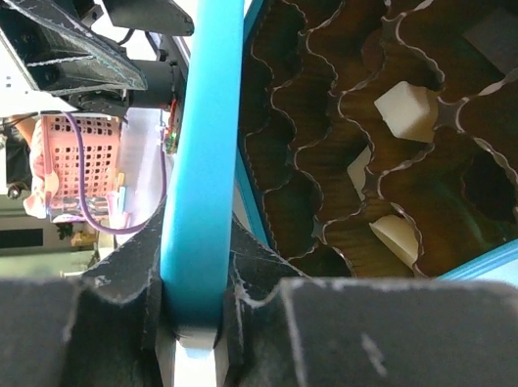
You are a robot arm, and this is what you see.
> Forward gap along the approach axis between gripper tips and the cream cube located at (405,111)? [centimetres] Round it. Number only.
5
> Test item: indicate whether the cream cube located at (405,111) is located left or right of the gripper.
right
